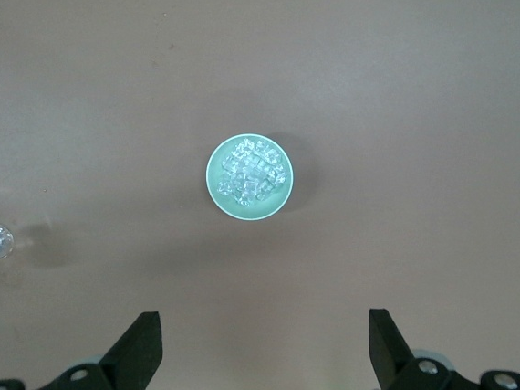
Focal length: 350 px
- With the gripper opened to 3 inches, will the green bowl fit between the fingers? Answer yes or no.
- No
